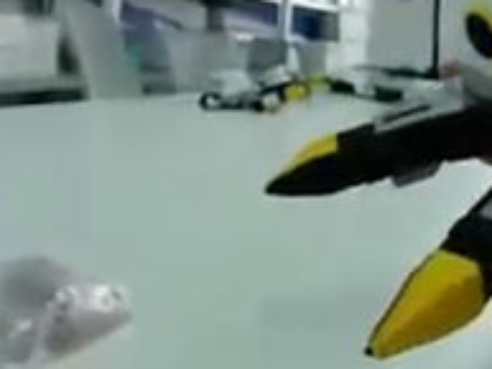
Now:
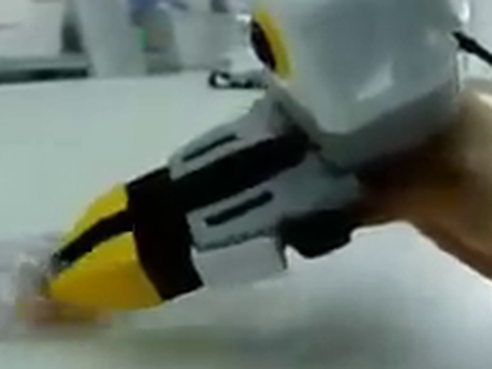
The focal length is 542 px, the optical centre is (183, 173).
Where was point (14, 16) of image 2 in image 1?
[10, 38]
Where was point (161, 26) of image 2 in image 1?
[158, 46]
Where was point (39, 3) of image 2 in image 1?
[35, 25]
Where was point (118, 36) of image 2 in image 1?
[113, 58]
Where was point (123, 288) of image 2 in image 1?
moved
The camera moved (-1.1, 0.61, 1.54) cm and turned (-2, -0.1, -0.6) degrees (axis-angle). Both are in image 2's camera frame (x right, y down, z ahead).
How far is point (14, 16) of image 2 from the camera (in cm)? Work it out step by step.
Match in image 1: (10, 38)
Lens distortion: too large to triangulate
Estimated depth ≈ 233.9 cm
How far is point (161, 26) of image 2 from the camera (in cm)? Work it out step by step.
Match in image 1: (158, 46)
Lens distortion: small
Corrected for the turn = (158, 46) rotated by (2, 0.1, 0.6) degrees = (160, 26)
Disparity in x = 160 - 161 = -1 px, too small to triangulate
Estimated depth ≈ 288.4 cm
